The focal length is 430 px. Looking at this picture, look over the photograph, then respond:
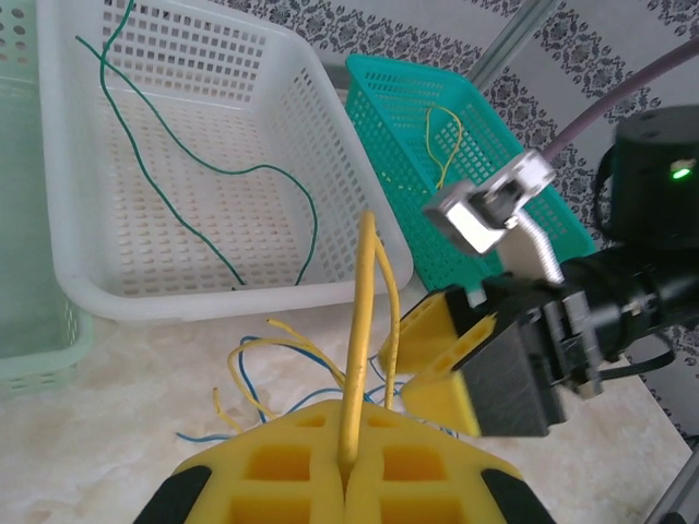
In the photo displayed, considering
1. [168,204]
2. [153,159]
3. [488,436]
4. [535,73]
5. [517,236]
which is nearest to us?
[488,436]

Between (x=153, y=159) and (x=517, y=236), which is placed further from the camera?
(x=153, y=159)

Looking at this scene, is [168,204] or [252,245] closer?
[168,204]

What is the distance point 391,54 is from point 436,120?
145mm

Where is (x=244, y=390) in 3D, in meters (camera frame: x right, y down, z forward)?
(-0.080, 0.102, 0.350)

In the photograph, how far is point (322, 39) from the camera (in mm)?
643

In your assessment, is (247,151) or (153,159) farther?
(247,151)

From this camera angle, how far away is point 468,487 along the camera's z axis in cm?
6.0

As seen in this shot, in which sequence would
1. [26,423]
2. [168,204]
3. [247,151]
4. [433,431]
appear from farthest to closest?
[247,151] > [168,204] > [26,423] > [433,431]

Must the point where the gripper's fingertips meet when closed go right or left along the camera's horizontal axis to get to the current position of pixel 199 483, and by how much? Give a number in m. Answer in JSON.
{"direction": "left", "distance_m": 0.021}

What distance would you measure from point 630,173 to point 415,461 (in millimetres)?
214

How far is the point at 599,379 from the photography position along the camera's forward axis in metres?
0.21

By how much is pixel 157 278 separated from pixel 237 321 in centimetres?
7.6

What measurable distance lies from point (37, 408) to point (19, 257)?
0.12m

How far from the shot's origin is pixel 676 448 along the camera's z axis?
0.59 m

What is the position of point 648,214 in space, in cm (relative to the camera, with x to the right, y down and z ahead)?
(15.7, -2.6, 21.8)

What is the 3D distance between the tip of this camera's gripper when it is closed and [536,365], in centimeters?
14.4

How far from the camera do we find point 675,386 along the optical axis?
67.4cm

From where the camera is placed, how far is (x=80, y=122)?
34.6 cm

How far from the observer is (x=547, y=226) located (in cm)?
60.5

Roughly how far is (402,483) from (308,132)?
1.477 feet

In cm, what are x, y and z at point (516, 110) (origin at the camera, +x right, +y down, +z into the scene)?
(33.7, -30.0, 82.7)

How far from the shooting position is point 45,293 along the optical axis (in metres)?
0.32

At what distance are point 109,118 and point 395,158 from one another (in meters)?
0.30

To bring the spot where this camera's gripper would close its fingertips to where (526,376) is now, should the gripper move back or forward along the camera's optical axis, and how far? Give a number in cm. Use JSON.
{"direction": "forward", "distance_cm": 10.4}

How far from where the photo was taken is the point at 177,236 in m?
0.39

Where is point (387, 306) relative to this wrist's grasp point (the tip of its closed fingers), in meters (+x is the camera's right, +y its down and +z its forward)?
(0.049, 0.011, 0.383)
